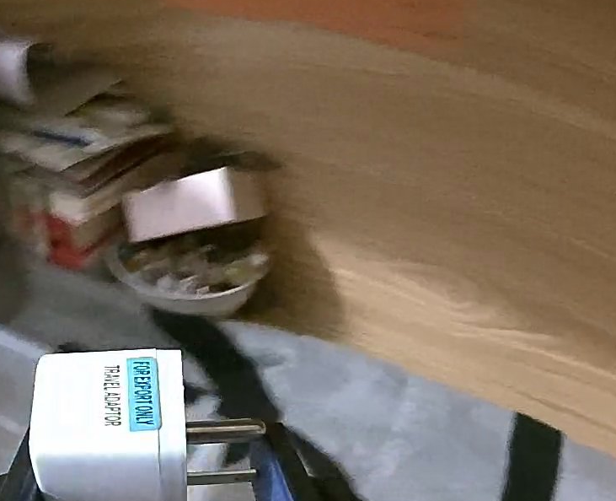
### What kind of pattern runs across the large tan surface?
Wood grain

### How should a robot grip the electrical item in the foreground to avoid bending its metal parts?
Hold it by its plastic body and keep pressure off the pins.

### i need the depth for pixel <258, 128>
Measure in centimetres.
36.7

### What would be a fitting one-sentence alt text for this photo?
A white plug with metal prongs is in the foreground, with a bowl of odds and ends and a stack of papers blurred behind it.

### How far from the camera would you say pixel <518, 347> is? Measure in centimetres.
36.8

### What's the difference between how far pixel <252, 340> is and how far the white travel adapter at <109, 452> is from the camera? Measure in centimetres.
25.4

